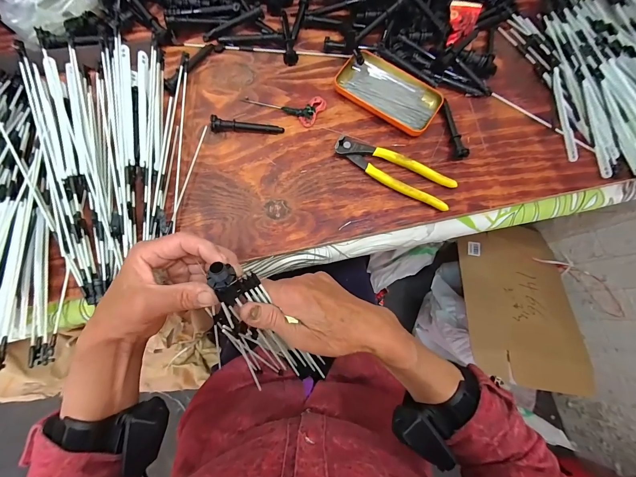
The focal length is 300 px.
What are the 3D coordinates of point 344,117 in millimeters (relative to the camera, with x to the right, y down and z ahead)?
(37, -173, 423)

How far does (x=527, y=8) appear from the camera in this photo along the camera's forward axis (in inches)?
18.85

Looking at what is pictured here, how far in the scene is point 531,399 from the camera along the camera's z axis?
1028 mm

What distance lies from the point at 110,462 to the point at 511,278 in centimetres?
91.1

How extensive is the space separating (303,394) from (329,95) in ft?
1.40

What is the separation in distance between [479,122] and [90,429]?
0.58 metres

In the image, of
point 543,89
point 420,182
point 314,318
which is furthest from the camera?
point 543,89

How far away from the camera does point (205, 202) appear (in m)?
0.38

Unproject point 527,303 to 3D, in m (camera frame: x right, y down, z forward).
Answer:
(0.558, 0.173, 0.789)

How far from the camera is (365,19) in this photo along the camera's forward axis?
0.45 m

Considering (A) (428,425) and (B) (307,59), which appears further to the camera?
(B) (307,59)

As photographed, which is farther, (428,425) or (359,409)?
(359,409)

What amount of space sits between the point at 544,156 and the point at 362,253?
0.30 metres

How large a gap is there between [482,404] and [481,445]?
3.6cm

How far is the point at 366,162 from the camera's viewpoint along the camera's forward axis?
39.7 cm

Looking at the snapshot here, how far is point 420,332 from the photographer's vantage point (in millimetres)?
983

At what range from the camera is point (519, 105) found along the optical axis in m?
0.46

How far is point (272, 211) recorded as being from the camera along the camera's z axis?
37.9 cm

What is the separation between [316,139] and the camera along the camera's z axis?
1.342ft

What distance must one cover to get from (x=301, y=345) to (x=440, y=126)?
357 mm

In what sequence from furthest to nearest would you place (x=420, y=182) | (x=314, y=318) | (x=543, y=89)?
(x=543, y=89) > (x=420, y=182) > (x=314, y=318)

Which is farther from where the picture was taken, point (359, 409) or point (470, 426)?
point (359, 409)

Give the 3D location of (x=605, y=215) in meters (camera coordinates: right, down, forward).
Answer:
(0.756, -0.062, 0.780)
